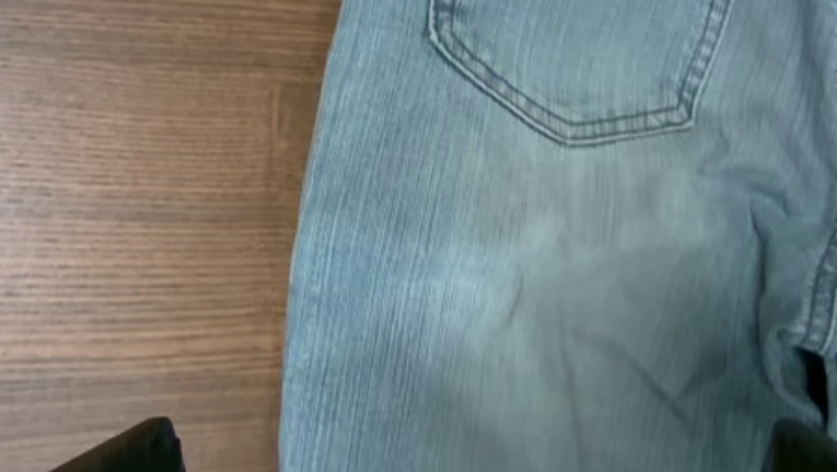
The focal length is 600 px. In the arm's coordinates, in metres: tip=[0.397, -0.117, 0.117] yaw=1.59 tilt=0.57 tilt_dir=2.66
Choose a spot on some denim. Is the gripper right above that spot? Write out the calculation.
Denim: at (626, 274)
Where the gripper would land: (369, 340)
Gap right in the picture ≈ 0.105 m
Gap up in the picture ≈ 0.024 m
Picture right, in the arm's axes = (cos(yaw), sin(yaw)) = (cos(1.59), sin(1.59)) = (-0.019, 1.000)
Picture up, in the arm's axes = (-sin(yaw), cos(yaw)) = (-1.000, -0.019)
Move = gap right × picture right + gap up × picture up = 0.105 × (-0.019, 1.000) + 0.024 × (-1.000, -0.019) = (-0.026, 0.105) m
New position = tip + move = (0.397, -0.117) + (-0.026, 0.105) = (0.371, -0.012) m
Length of the move = √((-0.026)² + 0.105²) = 0.108 m
Lined up (within 0.02 m)? 0.108 ≥ 0.02, so no
